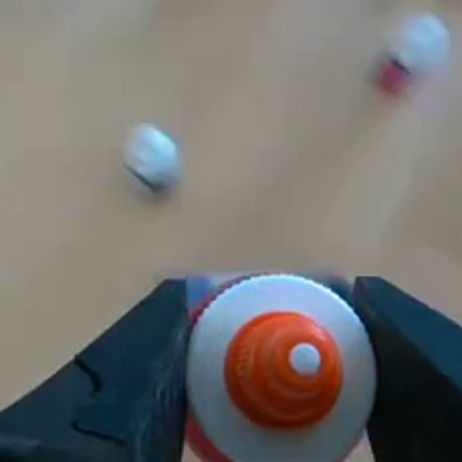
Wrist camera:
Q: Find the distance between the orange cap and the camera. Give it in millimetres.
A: 84
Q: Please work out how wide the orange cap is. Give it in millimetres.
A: 15
